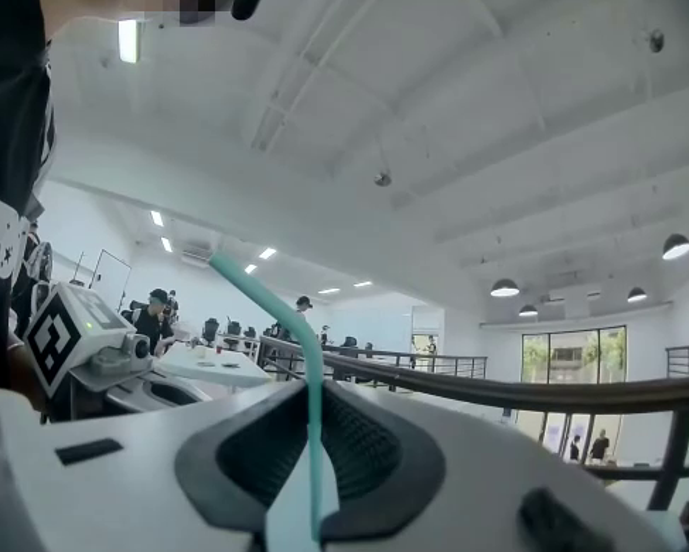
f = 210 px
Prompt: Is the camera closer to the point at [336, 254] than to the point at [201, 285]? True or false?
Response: true

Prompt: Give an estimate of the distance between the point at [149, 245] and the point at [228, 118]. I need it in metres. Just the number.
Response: 4.25

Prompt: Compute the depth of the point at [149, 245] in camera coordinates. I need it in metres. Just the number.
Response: 4.16

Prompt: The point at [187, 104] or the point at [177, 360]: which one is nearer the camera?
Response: point at [177, 360]

